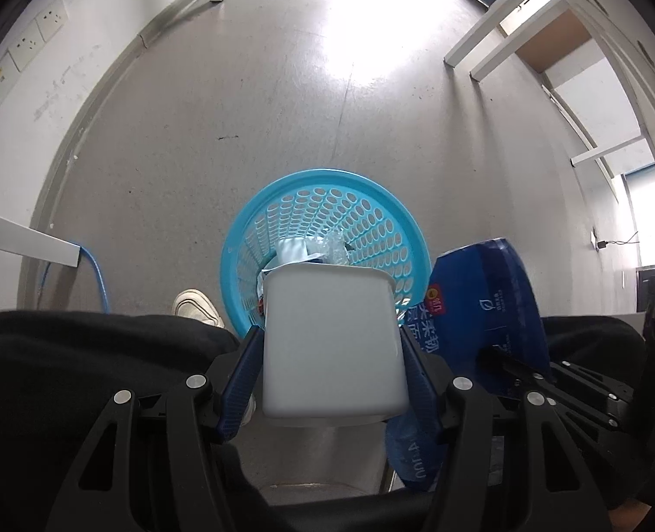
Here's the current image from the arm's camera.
### For my depth test, please say which of the white shoe and the spot at pixel (507,84) is the farther object. Use a full sentence.
In this photo, of the white shoe and the spot at pixel (507,84), the more distant one is the spot at pixel (507,84).

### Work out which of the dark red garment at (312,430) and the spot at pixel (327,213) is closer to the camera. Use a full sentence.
I can't see the dark red garment here.

### Locate the white plastic container and estimate the distance from the camera (m).
(332,339), 0.099 m

### From the camera's point of view, which is nearer: the grey floor at (238,88) or the spot at pixel (413,371)? Use a full sentence.
Between the grey floor at (238,88) and the spot at pixel (413,371), the one more in the foreground is the spot at pixel (413,371).

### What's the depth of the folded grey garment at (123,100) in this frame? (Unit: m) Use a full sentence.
I can't tell, because I don't see any folded grey garment.

### Camera-to-spot at pixel (432,408) range? (Unit: m) Use a full sentence.
The range from the camera to the spot at pixel (432,408) is 0.069 m.

